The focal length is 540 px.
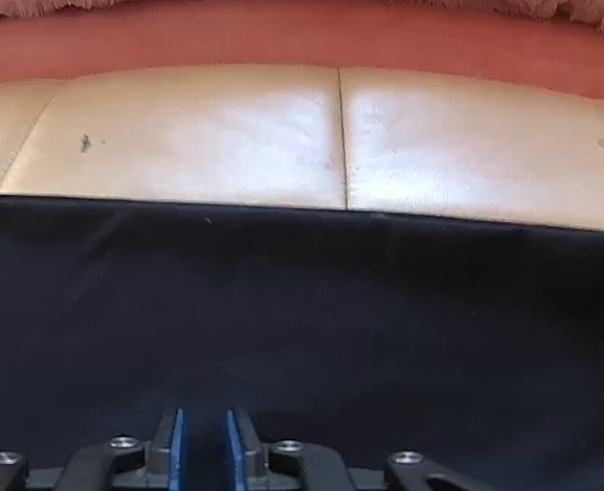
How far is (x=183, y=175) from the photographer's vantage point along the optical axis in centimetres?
27.7

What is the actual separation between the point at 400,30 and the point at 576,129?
0.142m

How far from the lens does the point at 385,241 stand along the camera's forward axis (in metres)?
0.224

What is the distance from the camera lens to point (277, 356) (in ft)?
0.635

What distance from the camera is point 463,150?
0.948ft

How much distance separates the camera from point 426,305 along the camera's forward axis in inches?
8.15

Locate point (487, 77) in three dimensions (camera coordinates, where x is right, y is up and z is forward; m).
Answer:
(0.129, 0.114, 0.343)

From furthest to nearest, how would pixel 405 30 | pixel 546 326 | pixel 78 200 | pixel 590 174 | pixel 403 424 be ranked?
1. pixel 405 30
2. pixel 590 174
3. pixel 78 200
4. pixel 546 326
5. pixel 403 424

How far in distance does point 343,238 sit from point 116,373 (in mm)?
106

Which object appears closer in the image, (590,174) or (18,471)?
(18,471)

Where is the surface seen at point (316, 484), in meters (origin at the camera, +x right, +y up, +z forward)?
(0.003, -0.038, 0.081)

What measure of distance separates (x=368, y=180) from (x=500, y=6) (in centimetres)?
23.2

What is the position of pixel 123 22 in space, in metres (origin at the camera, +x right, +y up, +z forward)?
(-0.130, 0.175, 0.377)

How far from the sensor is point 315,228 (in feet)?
0.751

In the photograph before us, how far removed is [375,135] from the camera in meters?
0.298

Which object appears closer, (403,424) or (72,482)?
(72,482)

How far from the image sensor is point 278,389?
17.9 centimetres

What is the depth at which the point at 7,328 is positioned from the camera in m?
0.201

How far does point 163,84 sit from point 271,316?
206mm

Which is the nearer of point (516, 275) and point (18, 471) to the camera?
point (18, 471)

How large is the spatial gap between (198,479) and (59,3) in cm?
39.2

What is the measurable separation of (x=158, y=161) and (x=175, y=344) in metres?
0.127

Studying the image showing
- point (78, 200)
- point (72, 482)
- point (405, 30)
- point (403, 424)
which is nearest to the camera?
point (72, 482)
